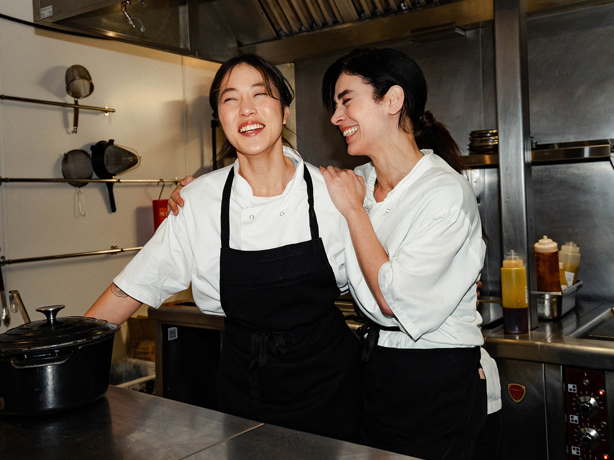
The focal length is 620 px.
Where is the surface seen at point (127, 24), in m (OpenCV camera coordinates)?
(-0.79, -0.90, 2.66)

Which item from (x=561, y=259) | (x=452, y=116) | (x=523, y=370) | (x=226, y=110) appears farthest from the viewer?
(x=452, y=116)

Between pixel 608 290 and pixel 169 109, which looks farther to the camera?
pixel 169 109

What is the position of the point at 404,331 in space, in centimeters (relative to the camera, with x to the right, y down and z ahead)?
(26, 27, 168)

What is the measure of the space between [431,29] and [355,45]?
52 centimetres

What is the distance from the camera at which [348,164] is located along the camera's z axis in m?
3.74

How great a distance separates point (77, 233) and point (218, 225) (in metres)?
2.22

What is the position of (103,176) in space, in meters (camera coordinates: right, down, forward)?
(-1.25, -0.33, 3.76)

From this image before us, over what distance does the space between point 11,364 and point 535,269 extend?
1989mm

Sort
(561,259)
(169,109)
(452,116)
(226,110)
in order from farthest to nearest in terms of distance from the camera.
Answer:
(169,109) → (452,116) → (561,259) → (226,110)

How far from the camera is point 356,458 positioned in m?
1.12

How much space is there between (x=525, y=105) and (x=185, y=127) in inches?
106

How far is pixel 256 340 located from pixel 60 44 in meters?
2.73

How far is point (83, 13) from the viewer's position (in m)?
2.49

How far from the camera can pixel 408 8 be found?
9.72 feet

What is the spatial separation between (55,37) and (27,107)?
1.60 feet

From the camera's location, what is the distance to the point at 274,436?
1.25 meters

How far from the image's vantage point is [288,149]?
192 cm

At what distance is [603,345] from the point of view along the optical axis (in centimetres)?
206

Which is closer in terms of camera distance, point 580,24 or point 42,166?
point 580,24

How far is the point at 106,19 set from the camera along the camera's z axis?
2.60 m

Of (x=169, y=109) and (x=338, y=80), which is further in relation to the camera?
(x=169, y=109)

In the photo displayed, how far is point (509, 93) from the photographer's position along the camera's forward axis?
88.7 inches
